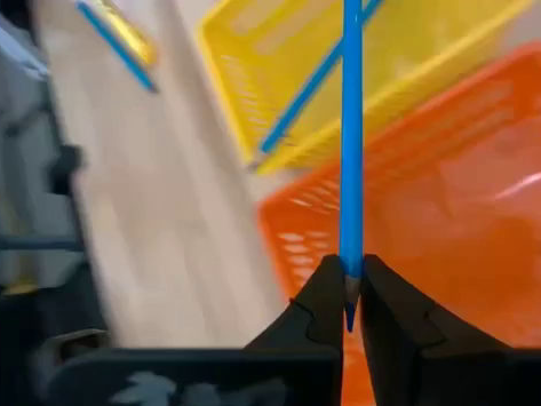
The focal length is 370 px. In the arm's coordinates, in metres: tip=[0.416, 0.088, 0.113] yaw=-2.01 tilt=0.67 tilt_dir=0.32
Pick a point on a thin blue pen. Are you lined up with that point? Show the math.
Thin blue pen: at (351, 146)
Spot straight below the gripper: (427, 259)
Offset right in the picture ≈ 0.003 m
Offset up in the picture ≈ 0.036 m
Picture right, in the arm's axes = (cos(yaw), sin(yaw)) = (cos(-2.01), sin(-2.01)) = (-0.425, -0.905)
Picture up, in the arm's axes = (-sin(yaw), cos(yaw)) = (0.905, -0.425)
Move = offset right × picture right + offset up × picture up = 0.003 × (-0.425, -0.905) + 0.036 × (0.905, -0.425) = (0.031, -0.018) m
Goal = tip + move = (0.416, 0.088) + (0.031, -0.018) = (0.447, 0.070) m
Distance to move = √(0.031² + (-0.018)²) = 0.036 m
Lined up (within 0.02 m)? 0.036 ≥ 0.02, so no
